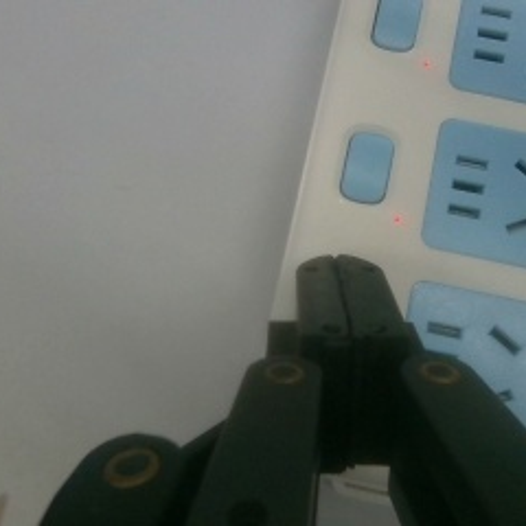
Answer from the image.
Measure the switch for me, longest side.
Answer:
1.9 centimetres
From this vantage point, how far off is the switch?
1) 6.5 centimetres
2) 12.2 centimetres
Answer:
2)
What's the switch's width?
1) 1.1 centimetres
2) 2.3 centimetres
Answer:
1)
